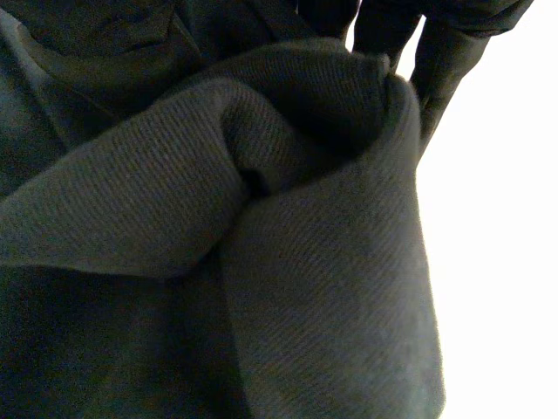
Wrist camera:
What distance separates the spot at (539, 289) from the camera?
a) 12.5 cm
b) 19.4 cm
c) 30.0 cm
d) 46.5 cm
d) 46.5 cm
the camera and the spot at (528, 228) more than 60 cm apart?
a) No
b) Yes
a) No
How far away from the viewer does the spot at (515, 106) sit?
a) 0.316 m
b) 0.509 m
b) 0.509 m
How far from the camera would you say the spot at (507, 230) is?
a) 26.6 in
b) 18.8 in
b) 18.8 in
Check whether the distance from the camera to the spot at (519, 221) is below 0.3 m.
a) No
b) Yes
a) No
